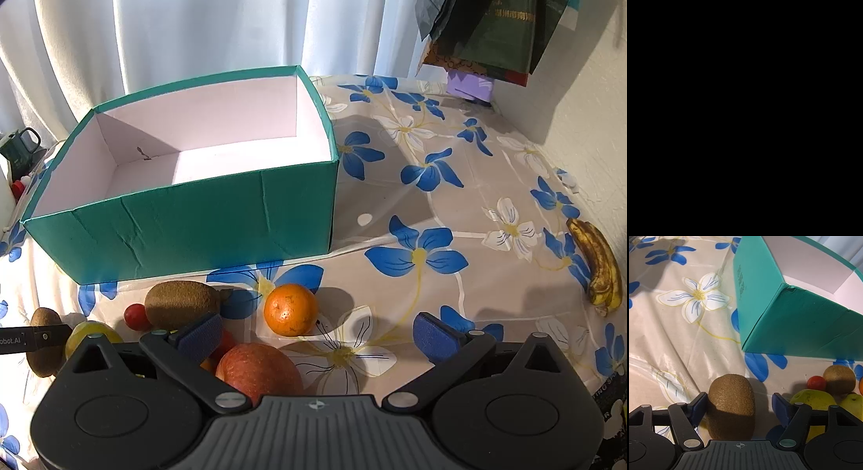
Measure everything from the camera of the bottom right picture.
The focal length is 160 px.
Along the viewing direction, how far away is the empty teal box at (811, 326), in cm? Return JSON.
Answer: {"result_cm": 15.9}
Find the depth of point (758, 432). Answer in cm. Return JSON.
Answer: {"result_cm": 16.0}
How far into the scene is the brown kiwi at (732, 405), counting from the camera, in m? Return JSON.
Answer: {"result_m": 0.131}
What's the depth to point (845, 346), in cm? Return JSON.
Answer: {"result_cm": 21.0}
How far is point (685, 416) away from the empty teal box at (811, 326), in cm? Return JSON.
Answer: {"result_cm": 14.3}
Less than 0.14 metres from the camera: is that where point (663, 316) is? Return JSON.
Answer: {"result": false}
